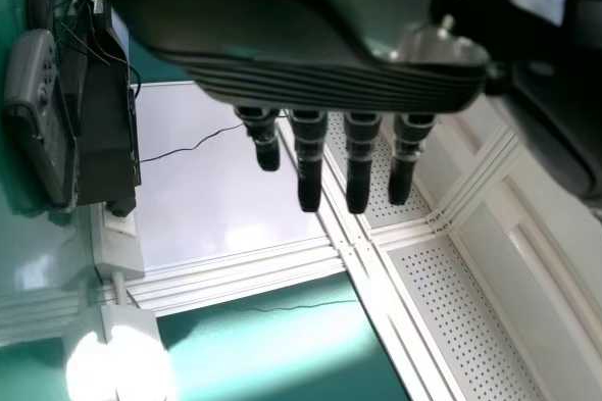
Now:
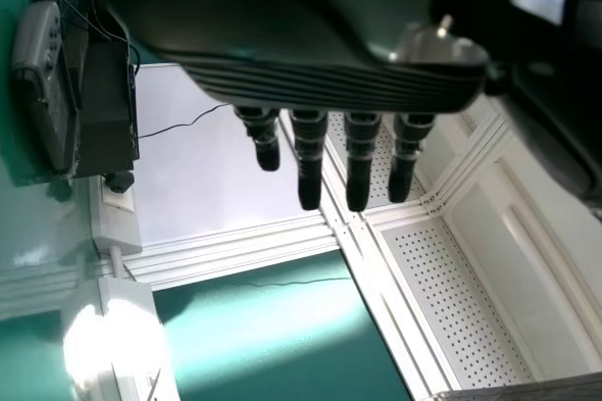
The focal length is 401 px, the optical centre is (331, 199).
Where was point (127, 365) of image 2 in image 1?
[130, 393]
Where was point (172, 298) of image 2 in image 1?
[177, 324]
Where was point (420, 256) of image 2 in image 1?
[427, 276]
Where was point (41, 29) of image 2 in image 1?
[34, 60]
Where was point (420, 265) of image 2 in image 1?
[428, 286]
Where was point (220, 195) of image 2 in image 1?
[224, 217]
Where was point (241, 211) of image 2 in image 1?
[245, 234]
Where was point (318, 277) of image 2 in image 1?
[324, 300]
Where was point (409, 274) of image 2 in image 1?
[417, 296]
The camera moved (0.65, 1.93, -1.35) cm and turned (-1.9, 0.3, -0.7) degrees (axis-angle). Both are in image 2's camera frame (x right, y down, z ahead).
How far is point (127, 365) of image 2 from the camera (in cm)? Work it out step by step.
Same point in image 1: (130, 393)
Lens distortion: too large to triangulate
Depth by eye ≈ 55.2 cm
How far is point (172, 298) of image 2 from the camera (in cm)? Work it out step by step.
Same point in image 1: (177, 324)
Lens distortion: too large to triangulate
Depth by eye ≈ 74.7 cm
